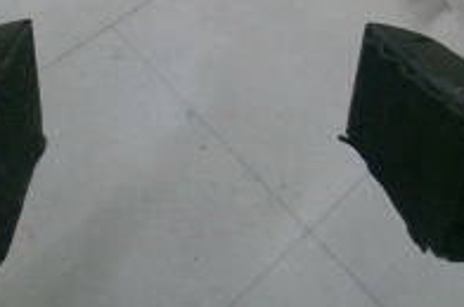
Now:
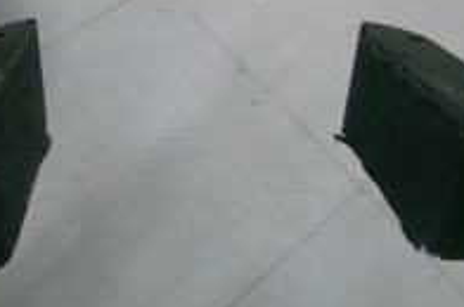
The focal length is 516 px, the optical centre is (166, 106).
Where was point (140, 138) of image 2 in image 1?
[91, 186]
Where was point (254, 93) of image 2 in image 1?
[204, 137]
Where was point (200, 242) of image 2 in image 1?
[149, 291]
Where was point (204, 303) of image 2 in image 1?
out of view
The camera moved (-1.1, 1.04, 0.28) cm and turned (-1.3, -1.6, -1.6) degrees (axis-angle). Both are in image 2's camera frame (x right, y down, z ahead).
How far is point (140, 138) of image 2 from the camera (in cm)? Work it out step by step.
Match in image 1: (91, 186)
Lens distortion: small
Without the rotation = (91, 186) rotated by (1.3, 1.6, 1.6) degrees = (104, 172)
Disparity in x = 104 - 140 = -36 px
Pixels from centre = 104 - 166 = -62 px
Depth = (focal length * move right - pixels from centre * move ahead) / disparity = (516 * (-1.1) - (-62) * 0.28) / (-36) = (-567.6 - (-17.36)) / (-36) = -550.24 / (-36) = 15.3 cm
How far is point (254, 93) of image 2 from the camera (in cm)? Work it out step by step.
Match in image 1: (204, 137)
Lens distortion: small
Without the rotation = (204, 137) rotated by (1.3, 1.6, 1.6) degrees = (218, 127)
Disparity in x = 218 - 254 = -36 px
Pixels from centre = 218 - 166 = 52 px
Depth = (focal length * move right - pixels from centre * move ahead) / disparity = (516 * (-1.1) - 52 * 0.28) / (-36) = (-567.6 - 14.56) / (-36) = -582.16 / (-36) = 16.2 cm
